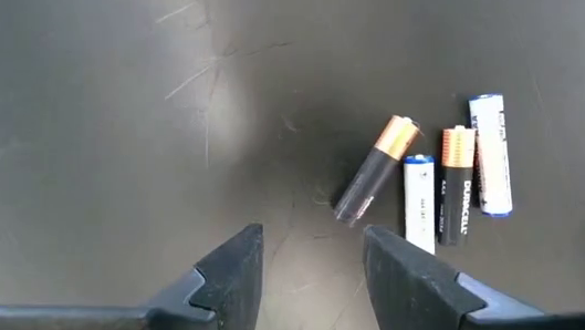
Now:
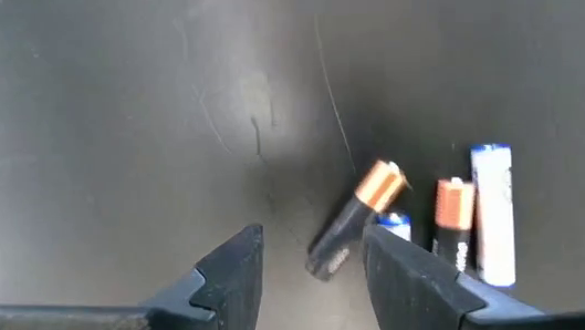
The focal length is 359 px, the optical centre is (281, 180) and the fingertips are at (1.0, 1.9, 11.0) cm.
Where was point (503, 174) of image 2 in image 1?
[498, 116]
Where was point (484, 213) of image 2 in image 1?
[484, 152]
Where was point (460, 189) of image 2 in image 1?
[463, 134]
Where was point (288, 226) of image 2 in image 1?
[308, 184]
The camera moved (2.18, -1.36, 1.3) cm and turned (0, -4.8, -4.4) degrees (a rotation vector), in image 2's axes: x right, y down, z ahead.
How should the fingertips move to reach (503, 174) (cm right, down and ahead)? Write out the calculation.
In image 1: (498, 116)
Lens distortion: small
Without the rotation = (498, 116) rotated by (0, 4.8, 4.4) degrees = (546, 131)
Shift in x = 546 - 503 = 43 px
Pixels from centre = 546 - 281 = 265 px
Depth = (focal length × move right - pixels from centre × move ahead) / shift = (359 × 2.18 - 265 × 1.3) / 43 = (782.62 - 344.5) / 43 = 438.12 / 43 = 10.2 cm
Right of the camera = (x - centre x) × depth / focal length = (503 - 281) × 10.2 / 359 = 6.3 cm
Down from the camera = (y - centre y) × depth / focal length = (174 - 180) × 10.2 / 359 = -0.2 cm
Offset = (right, down, depth) - fingertips = (6.3, -0.2, 10.2) - (1.0, 1.9, 11.0) = (5.3, -2.1, -0.8) cm
Between the fingers? no
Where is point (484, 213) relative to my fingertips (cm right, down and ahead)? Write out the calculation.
In image 1: (484, 152)
Lens distortion: small
Without the rotation = (484, 152) rotated by (0, 4.8, 4.4) degrees = (527, 168)
Shift in y = 168 - 213 = -45 px
Pixels from centre = 168 - 180 = -12 px
Depth = (focal length × move down - pixels from centre × move ahead) / shift = (359 × (-1.36) - (-12) × 1.3) / (-45) = (-488.24 - (-15.6)) / (-45) = -472.64 / (-45) = 10.5 cm
Right of the camera = (x - centre x) × depth / focal length = (484 - 281) × 10.5 / 359 = 5.9 cm
Down from the camera = (y - centre y) × depth / focal length = (213 - 180) × 10.5 / 359 = 1.0 cm
Offset = (right, down, depth) - fingertips = (5.9, 1.0, 10.5) - (1.0, 1.9, 11.0) = (4.9, -0.9, -0.5) cm
Between the fingers? maybe
